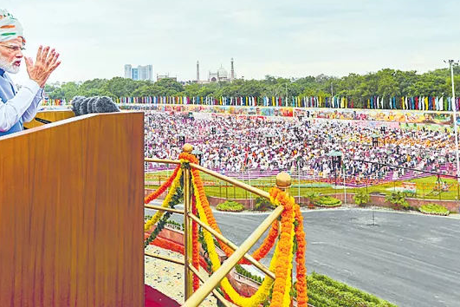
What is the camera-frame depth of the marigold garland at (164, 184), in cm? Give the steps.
Opposite edges: (144, 203), (180, 168)
Physical span across the line of sight ≈ 38.2 cm
Apparent span = √((180 - 144)² + (203 - 168)²) = 50 px
Focal length ≈ 410 px
Depth = focal length × physical span / apparent span = 410 × 38.2 / 50 = 313.2 cm
